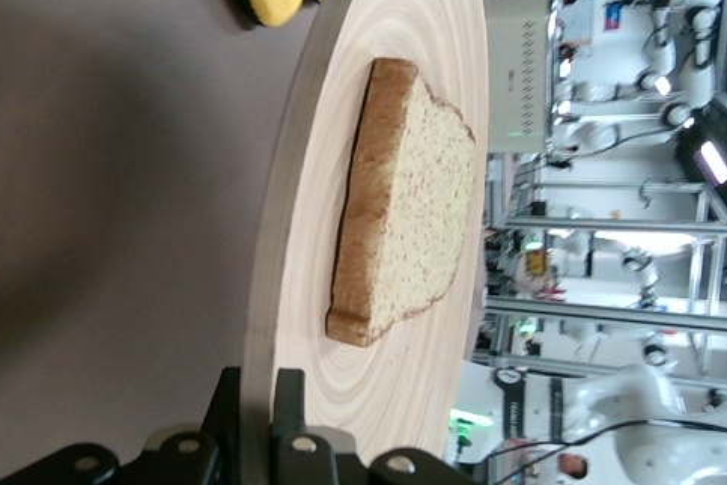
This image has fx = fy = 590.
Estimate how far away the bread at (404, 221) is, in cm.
22.5
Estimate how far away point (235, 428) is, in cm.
13.4
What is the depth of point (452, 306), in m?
0.324
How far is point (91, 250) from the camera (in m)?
0.255
